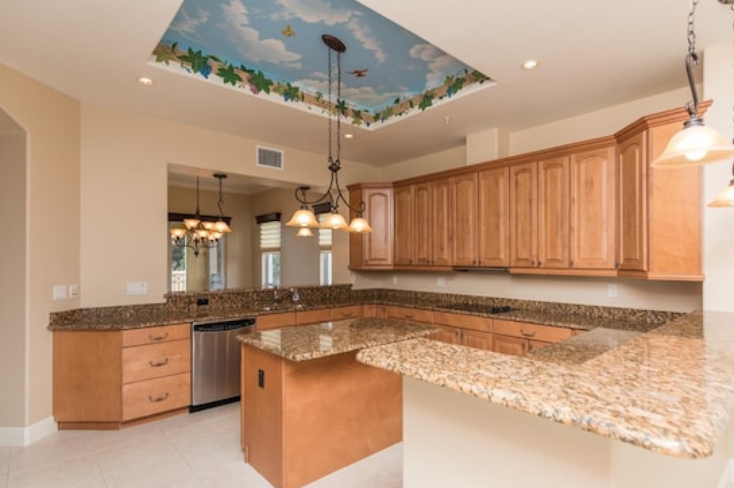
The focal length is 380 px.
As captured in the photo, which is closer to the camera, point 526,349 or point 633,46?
point 633,46

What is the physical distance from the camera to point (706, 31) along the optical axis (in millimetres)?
2224

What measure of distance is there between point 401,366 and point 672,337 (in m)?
1.32

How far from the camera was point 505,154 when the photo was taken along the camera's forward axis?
406 cm

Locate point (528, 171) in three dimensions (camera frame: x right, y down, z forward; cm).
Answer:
(155, -69, 356)

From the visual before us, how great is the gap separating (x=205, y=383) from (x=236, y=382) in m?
0.29

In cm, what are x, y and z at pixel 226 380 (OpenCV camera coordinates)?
(-134, 132, 366)

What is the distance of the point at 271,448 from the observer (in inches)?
89.9

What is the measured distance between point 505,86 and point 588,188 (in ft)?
3.64

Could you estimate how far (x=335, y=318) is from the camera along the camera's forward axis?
4606 millimetres

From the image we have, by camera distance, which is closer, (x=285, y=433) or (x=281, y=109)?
(x=285, y=433)

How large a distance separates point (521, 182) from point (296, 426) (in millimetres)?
2909

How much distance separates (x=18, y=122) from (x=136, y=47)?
1155 mm

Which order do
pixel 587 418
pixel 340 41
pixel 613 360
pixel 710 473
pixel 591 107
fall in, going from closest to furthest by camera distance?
pixel 587 418 → pixel 613 360 → pixel 710 473 → pixel 340 41 → pixel 591 107

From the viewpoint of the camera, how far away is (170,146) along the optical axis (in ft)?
13.0

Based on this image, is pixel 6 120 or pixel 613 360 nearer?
pixel 613 360

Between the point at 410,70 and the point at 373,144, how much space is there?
4.64ft

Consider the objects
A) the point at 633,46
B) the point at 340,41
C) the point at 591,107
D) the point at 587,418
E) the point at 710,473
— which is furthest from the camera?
the point at 591,107

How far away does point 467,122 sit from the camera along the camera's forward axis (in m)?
3.81

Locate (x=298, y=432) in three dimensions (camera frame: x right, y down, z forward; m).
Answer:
(-0.40, 1.12, 2.22)

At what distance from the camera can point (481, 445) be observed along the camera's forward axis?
1.23 metres

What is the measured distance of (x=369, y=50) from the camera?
299 centimetres

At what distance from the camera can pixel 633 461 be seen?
3.31ft
